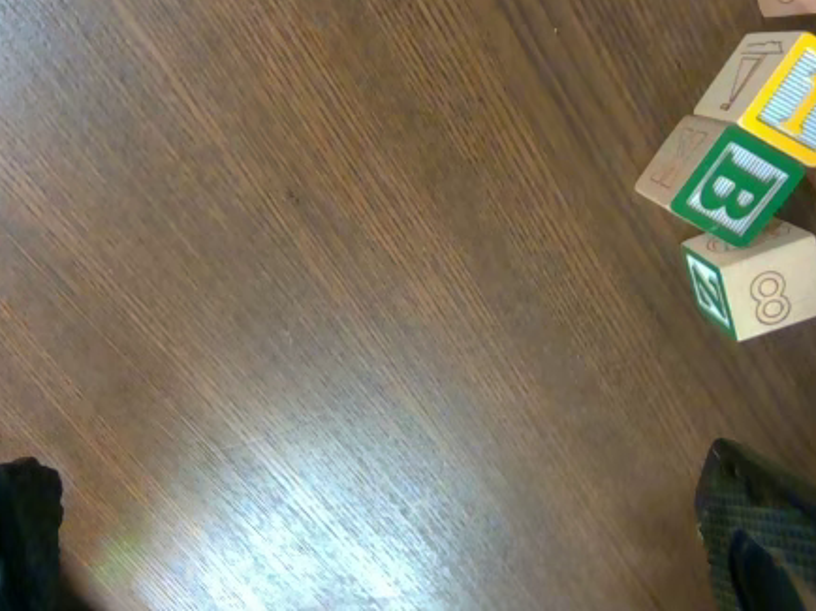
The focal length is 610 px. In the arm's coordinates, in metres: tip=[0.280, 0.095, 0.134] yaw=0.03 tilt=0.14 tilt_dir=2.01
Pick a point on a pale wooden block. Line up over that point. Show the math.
Pale wooden block: at (758, 282)
Spot straight below the gripper: (379, 241)
Error right in the picture ≈ 0.125 m
Error up in the picture ≈ -0.002 m
Picture right, in the arm's axes = (cos(yaw), sin(yaw)) = (cos(0.03), sin(0.03)) = (1.000, 0.030)
Picture up, in the arm's axes = (-sin(yaw), cos(yaw)) = (-0.030, 1.000)
Move = error right × picture right + error up × picture up = 0.125 × (1.000, 0.030) + (-0.002) × (-0.030, 1.000) = (0.125, 0.002) m
New position = tip + move = (0.280, 0.095) + (0.125, 0.002) = (0.405, 0.097) m
Distance to move = √(0.125² + 0.002²) = 0.125 m
Lined up before moving (within 0.02 m)? 0.125 ≥ 0.02, so no
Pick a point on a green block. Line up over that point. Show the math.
Green block: at (741, 185)
Spot straight below the gripper: (379, 241)
Error right in the picture ≈ 0.112 m
Error up in the picture ≈ 0.030 m
Picture right, in the arm's axes = (cos(yaw), sin(yaw)) = (cos(0.03), sin(0.03)) = (1.000, 0.030)
Picture up, in the arm's axes = (-sin(yaw), cos(yaw)) = (-0.030, 1.000)
Move = error right × picture right + error up × picture up = 0.112 × (1.000, 0.030) + 0.030 × (-0.030, 1.000) = (0.111, 0.033) m
New position = tip + move = (0.280, 0.095) + (0.111, 0.033) = (0.391, 0.128) m
Distance to move = √(0.111² + 0.033²) = 0.116 m
Lined up before moving (within 0.02 m)? 0.116 ≥ 0.02, so no
